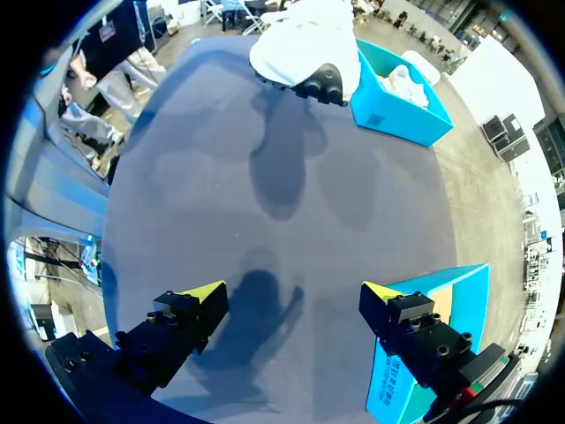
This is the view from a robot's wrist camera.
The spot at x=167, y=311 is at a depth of 6.2 centimetres.
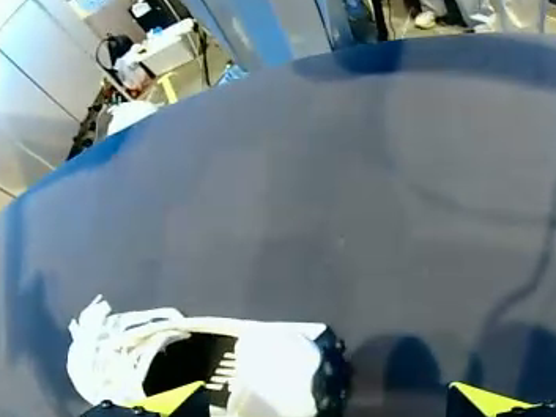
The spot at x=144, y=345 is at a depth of 19.6 centimetres.
